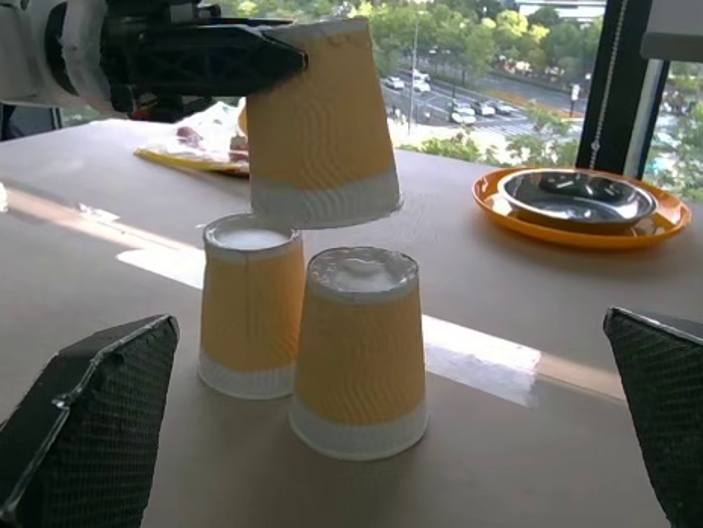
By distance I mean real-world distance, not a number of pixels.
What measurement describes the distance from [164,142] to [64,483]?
2.347ft

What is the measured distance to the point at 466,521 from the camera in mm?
254

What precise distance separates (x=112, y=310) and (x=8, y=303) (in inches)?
3.12

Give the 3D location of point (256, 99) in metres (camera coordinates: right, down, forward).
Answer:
(-0.043, -0.075, 0.270)

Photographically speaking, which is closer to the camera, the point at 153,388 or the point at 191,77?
the point at 153,388

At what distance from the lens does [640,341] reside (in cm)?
9.3

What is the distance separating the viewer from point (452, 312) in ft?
1.334

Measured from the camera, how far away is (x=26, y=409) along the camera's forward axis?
66 mm

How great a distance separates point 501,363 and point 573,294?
4.38 inches

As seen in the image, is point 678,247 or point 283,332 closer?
point 283,332

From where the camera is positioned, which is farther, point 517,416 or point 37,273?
point 37,273

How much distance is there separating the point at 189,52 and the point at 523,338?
0.258 meters

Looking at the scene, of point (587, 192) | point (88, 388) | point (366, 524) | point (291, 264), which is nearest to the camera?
point (88, 388)

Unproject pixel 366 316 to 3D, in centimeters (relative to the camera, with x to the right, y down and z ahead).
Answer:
(0.7, 2.5, 27.8)

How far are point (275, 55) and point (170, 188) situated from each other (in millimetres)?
404

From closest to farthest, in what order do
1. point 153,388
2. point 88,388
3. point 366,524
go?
point 88,388 < point 153,388 < point 366,524

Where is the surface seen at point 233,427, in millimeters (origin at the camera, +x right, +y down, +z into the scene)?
(-61, 84, 303)

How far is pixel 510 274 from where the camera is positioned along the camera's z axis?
1.496 feet

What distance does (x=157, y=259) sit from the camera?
47.1 cm

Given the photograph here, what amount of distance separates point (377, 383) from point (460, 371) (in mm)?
78

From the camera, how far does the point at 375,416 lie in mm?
287

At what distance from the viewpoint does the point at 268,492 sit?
0.872ft

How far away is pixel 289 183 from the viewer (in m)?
0.279
